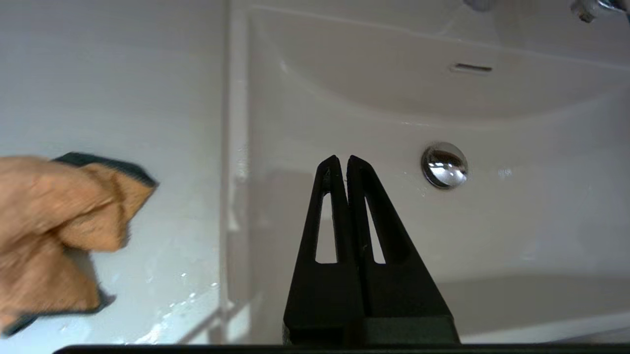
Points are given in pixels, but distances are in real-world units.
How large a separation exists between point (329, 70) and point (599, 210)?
44.7 cm

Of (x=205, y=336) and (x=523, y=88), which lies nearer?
(x=205, y=336)

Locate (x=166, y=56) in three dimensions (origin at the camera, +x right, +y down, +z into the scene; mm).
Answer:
(-159, -133, 338)

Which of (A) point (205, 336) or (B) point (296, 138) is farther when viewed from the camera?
(B) point (296, 138)

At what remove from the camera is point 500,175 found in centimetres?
47.1

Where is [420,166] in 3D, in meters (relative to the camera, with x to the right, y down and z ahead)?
(0.149, -0.021, 0.451)

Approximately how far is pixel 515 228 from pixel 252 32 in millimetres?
430

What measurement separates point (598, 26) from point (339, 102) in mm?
402

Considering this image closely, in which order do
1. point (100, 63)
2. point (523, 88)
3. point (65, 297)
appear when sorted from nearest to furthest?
point (65, 297)
point (100, 63)
point (523, 88)

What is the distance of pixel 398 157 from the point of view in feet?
1.46

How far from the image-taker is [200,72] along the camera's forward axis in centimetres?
34.2

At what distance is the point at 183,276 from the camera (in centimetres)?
28.1

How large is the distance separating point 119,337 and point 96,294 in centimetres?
4.0

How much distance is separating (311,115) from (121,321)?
0.29 meters

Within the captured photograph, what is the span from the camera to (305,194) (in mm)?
367

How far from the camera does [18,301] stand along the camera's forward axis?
0.20 metres

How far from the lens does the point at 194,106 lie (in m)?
0.33

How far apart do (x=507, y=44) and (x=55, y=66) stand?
50.4cm

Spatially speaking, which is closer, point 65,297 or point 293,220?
point 65,297

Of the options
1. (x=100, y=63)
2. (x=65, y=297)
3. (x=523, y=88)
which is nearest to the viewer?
(x=65, y=297)

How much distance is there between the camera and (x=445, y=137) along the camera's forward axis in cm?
47.2

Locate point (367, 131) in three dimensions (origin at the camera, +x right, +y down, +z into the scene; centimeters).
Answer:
(7.1, -6.9, 43.7)

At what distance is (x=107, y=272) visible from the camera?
0.27 metres
